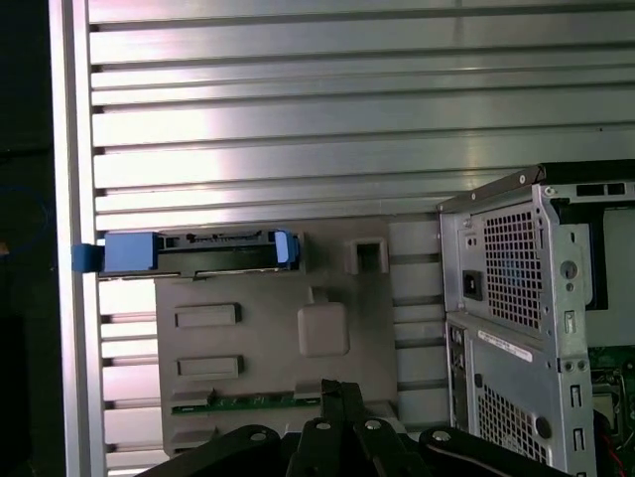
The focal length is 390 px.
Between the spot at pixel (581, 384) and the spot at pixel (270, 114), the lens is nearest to the spot at pixel (581, 384).
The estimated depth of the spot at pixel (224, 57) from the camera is 37.5 cm.
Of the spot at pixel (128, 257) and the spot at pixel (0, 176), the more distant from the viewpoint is the spot at pixel (0, 176).
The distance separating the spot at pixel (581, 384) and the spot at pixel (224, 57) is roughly 38.0 cm.
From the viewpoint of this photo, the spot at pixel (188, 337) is 35.7 cm away.
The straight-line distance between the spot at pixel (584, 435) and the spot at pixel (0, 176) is 150.5 cm.
